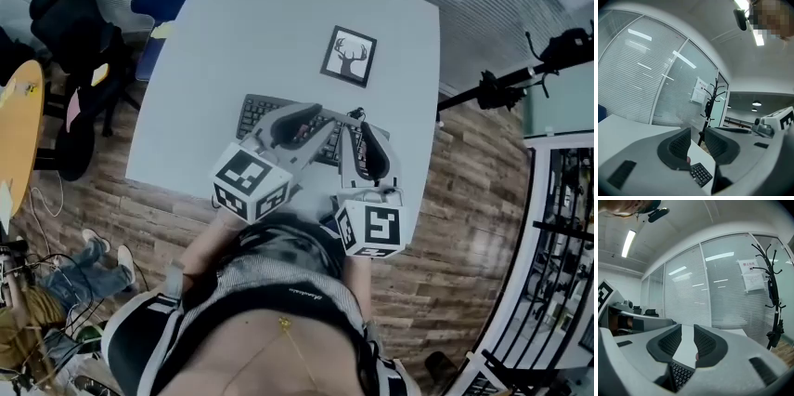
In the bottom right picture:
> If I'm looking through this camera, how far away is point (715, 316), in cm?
82.5 centimetres
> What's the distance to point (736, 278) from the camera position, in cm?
72.0 centimetres
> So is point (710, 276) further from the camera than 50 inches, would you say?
no
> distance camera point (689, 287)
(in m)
1.014 metres
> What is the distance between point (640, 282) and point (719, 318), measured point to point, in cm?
393.0 centimetres
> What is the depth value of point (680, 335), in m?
0.099 metres
